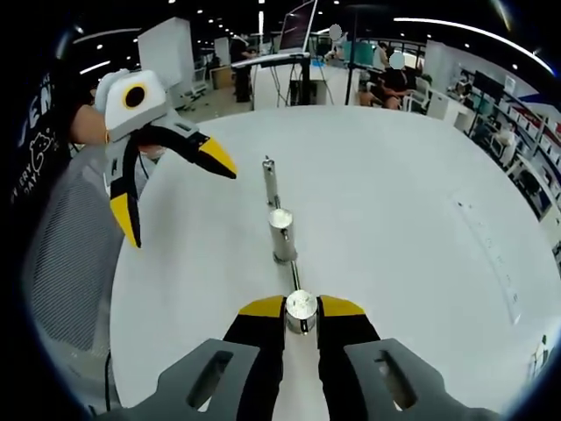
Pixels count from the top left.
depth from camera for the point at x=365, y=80 Depth: 1.865 m.
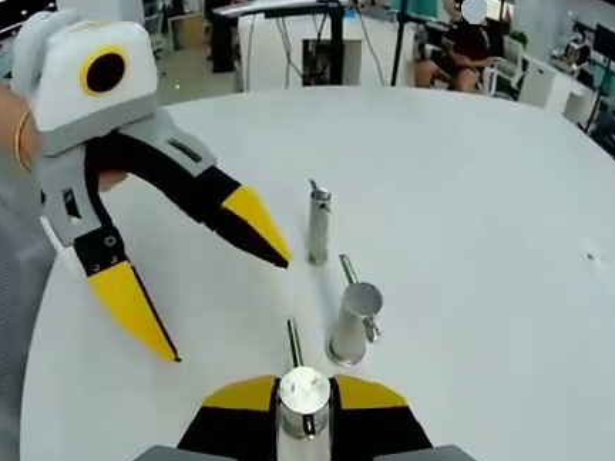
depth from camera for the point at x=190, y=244 Depth: 0.243 m.
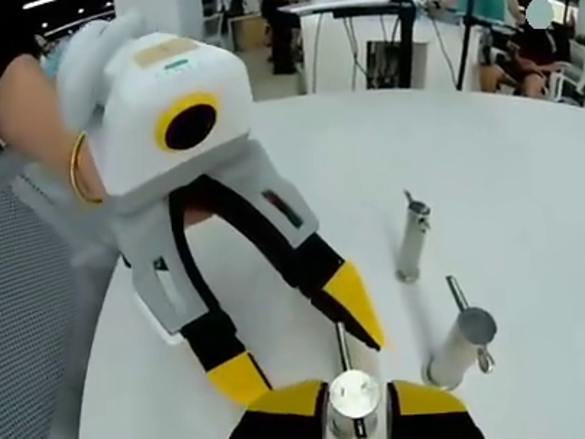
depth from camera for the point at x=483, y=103 Depth: 0.445 m.
